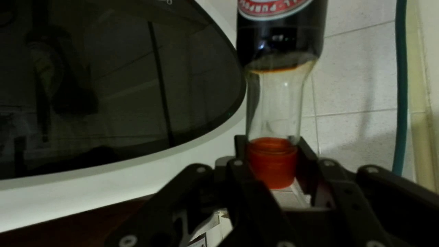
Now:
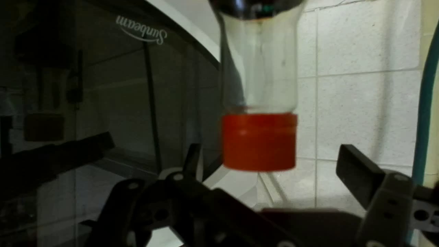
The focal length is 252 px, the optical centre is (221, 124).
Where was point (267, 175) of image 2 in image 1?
hidden
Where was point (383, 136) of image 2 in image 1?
[373, 84]
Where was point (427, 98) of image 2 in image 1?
[401, 32]
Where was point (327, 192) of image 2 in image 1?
[328, 145]
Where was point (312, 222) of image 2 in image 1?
on the gripper
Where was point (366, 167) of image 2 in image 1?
on the gripper
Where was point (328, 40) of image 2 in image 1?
hidden
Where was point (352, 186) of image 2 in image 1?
on the gripper
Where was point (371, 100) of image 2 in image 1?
[359, 54]
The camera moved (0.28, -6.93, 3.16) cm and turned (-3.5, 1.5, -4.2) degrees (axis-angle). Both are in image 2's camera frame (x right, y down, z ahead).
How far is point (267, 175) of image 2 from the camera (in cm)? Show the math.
In image 1: hidden, so can't triangulate
Depth ≈ 35.2 cm
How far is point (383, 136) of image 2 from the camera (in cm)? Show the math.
In image 1: (373, 84)
Lens distortion: small
Corrected for the turn = (373, 84) rotated by (3.5, -1.5, 4.2) degrees = (369, 80)
Disparity in y = 80 - 136 = -56 px
Pixels from centre = 80 - 124 = -44 px
Depth = (focal length * move down - pixels from centre * move ahead) / disparity = (252 * (-6.93) - (-44) * 3.16) / (-56) = (-1746.36 - (-139.04)) / (-56) = -1607.32 / (-56) = 28.7 cm
